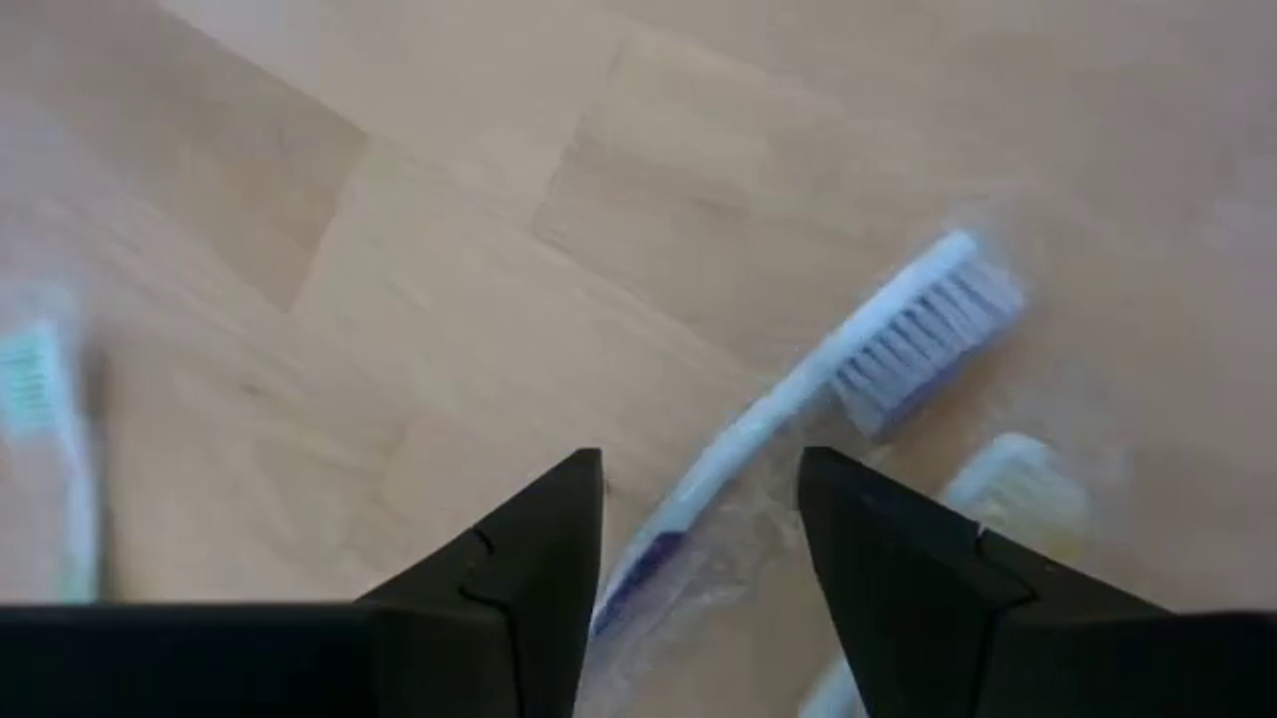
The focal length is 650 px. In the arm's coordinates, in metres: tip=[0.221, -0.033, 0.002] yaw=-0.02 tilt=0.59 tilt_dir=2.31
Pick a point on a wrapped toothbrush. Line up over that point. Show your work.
Wrapped toothbrush: at (799, 407)
Spot straight below the gripper: (718, 468)
Error right in the image ≈ 0.014 m
Error up in the image ≈ 0.011 m
Image right, in the arm's axes = (cos(yaw), sin(yaw)) = (cos(-0.02), sin(-0.02)) = (1.000, -0.020)
Image up, in the arm's axes = (-sin(yaw), cos(yaw)) = (0.020, 1.000)
Move = error right × image right + error up × image up = 0.014 × (1.000, -0.020) + 0.011 × (0.020, 1.000) = (0.014, 0.011) m
New position = tip + move = (0.221, -0.033) + (0.014, 0.011) = (0.235, -0.022) m
Length of the move = √(0.014² + 0.011²) = 0.018 m
Lined up already (within 0.02 m)? 0.018 < 0.02, so yes
